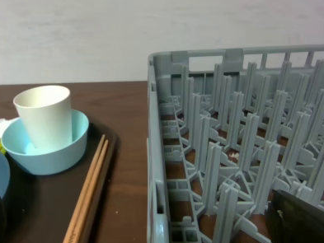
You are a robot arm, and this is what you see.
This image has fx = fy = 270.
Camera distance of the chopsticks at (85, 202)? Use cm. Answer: 30.3 cm.
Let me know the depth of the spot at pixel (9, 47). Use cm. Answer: 56.9 cm.
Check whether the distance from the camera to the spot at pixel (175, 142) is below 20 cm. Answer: No.
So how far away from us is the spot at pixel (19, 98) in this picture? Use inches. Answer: 13.5 in.
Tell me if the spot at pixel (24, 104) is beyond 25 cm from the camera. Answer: Yes.
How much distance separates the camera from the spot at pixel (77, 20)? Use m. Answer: 0.546 m.
